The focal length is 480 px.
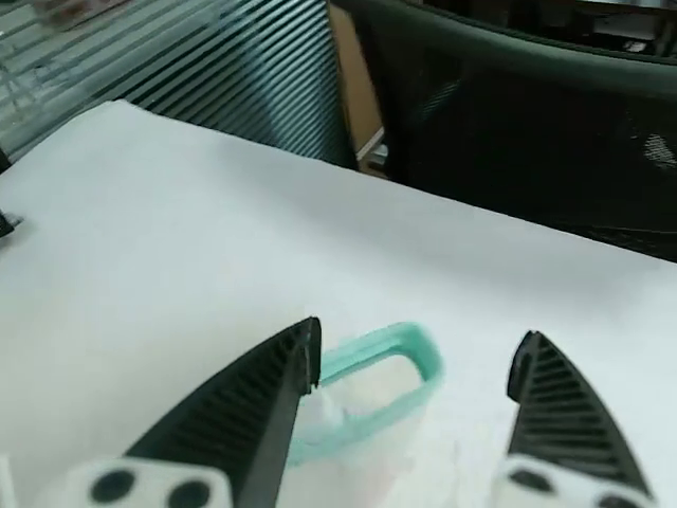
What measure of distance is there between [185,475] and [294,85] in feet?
3.60

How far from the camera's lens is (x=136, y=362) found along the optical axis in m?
0.41

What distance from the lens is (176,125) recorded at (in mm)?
637

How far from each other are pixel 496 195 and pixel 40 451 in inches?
19.94

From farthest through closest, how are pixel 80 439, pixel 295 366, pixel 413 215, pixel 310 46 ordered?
pixel 310 46
pixel 413 215
pixel 80 439
pixel 295 366

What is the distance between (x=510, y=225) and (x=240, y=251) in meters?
0.27

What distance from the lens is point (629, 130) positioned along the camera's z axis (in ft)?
1.36

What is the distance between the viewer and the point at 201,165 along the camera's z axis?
578 millimetres

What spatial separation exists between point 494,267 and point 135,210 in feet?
1.28

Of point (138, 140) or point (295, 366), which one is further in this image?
point (138, 140)

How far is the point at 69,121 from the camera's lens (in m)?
0.67

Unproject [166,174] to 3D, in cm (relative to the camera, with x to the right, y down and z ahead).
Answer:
(-21.8, -9.6, 57.3)

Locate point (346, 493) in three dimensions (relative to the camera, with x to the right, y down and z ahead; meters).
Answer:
(-0.002, 0.168, 0.337)

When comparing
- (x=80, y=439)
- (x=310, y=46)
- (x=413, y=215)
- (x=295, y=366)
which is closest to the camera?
(x=295, y=366)

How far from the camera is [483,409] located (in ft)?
1.20

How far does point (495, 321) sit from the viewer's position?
1.351ft

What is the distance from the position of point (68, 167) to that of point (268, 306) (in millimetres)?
351

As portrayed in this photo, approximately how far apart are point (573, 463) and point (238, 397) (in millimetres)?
63

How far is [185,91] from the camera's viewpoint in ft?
2.78

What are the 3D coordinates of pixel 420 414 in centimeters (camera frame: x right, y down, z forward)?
(5.5, 12.3, 36.8)

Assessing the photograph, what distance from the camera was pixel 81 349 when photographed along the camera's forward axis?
0.42 metres

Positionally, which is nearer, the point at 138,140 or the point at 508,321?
the point at 508,321

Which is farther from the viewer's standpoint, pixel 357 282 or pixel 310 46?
pixel 310 46
